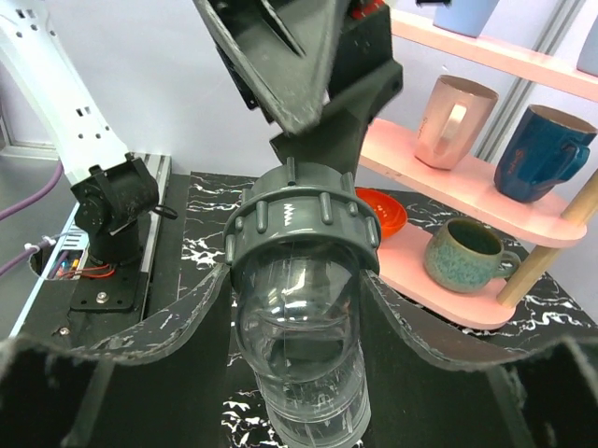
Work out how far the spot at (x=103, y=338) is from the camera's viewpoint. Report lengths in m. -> 0.415 m
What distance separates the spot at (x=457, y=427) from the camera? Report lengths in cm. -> 6.2 cm
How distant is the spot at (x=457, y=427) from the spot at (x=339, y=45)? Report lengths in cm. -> 20.4 cm
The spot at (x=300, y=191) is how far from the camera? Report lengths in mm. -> 135 mm
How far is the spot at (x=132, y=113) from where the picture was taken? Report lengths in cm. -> 69.5 cm
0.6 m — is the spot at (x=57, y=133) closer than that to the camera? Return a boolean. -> true
